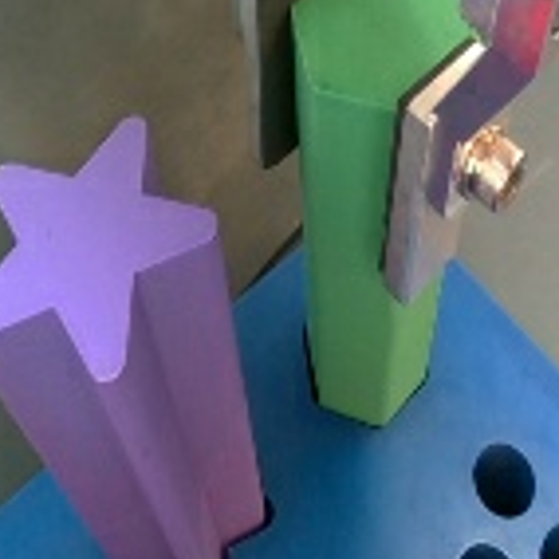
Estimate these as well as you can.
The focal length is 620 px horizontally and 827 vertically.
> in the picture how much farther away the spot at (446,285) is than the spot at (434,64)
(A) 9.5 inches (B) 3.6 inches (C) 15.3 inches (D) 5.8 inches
(B)
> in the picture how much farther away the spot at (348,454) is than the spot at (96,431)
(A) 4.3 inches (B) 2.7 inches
(B)
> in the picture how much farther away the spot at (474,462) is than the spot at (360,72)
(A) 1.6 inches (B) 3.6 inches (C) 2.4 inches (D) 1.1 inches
(C)
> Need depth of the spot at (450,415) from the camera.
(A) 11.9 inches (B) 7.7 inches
(B)
